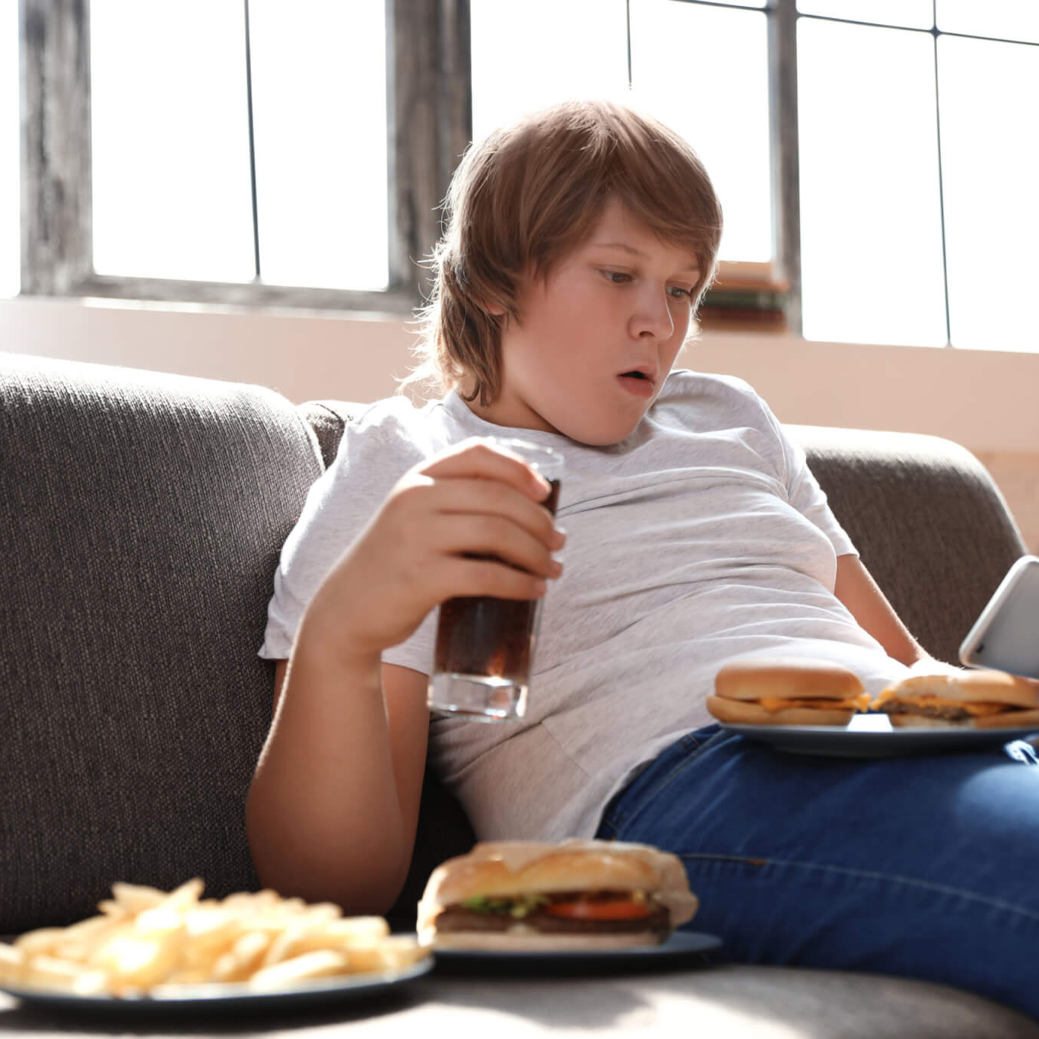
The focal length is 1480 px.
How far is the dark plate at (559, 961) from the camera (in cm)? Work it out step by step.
Opposite edges: (436, 966), (721, 946)
Physical span ≈ 17.9 cm
Span in the image = √((721 - 436)² + (966 - 946)²) = 286 px
Depth = focal length × physical span / span in the image = 1480 × 17.9 / 286 = 92.6 cm
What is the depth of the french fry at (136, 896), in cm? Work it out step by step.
Opposite edges: (112, 894), (167, 898)
Physical span ≈ 3.2 cm
Span in the image = √((167 - 112)² + (898 - 894)²) = 55 px
Depth = focal length × physical span / span in the image = 1480 × 3.2 / 55 = 86.1 cm
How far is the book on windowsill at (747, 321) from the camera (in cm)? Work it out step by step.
Opposite edges: (698, 317), (786, 322)
Physical span ≈ 19.9 cm
Span in the image = √((786 - 698)² + (322 - 317)²) = 88 px
Depth = focal length × physical span / span in the image = 1480 × 19.9 / 88 = 334.7 cm
